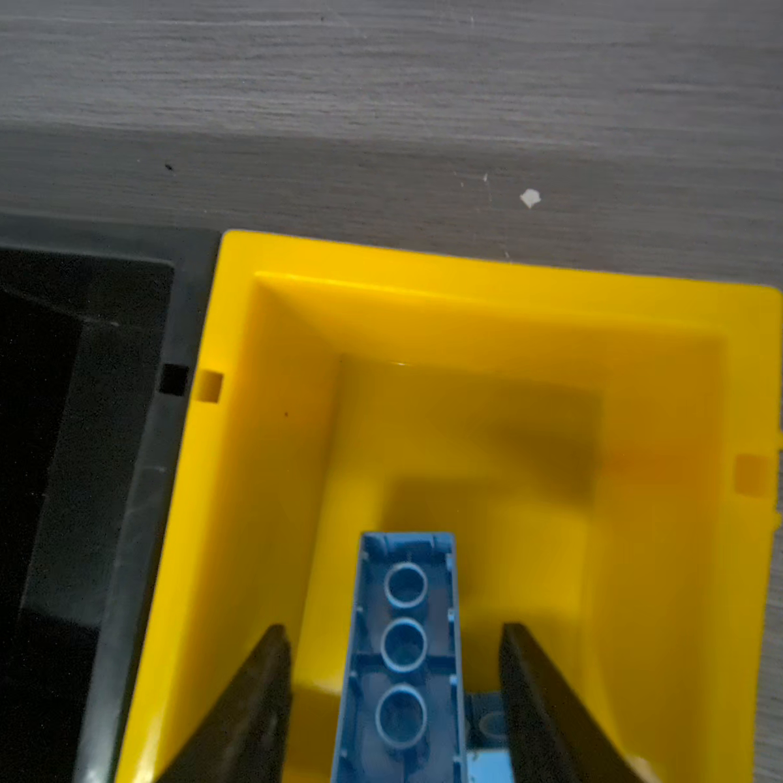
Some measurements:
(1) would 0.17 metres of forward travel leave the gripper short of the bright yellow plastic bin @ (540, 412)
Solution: No.
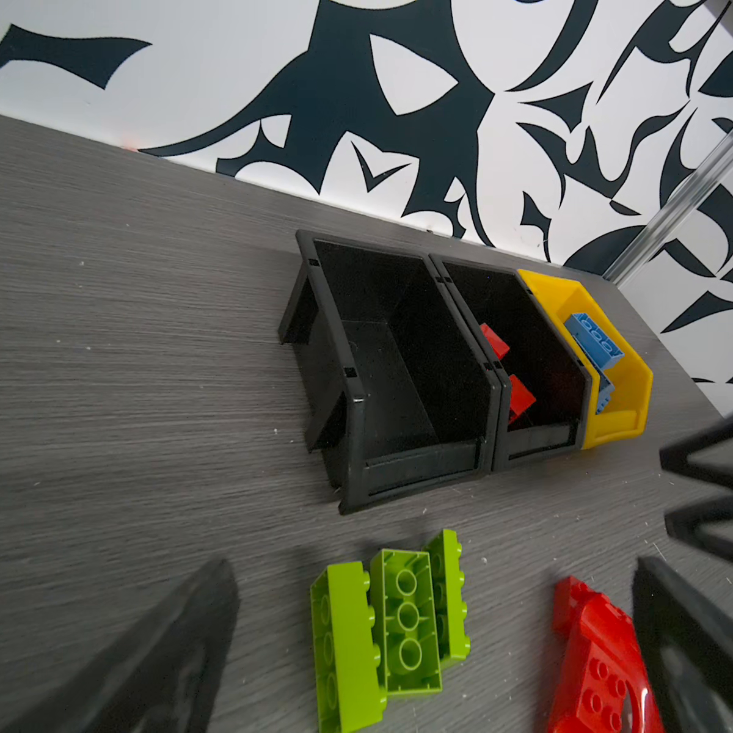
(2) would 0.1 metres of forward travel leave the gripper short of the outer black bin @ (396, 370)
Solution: Yes.
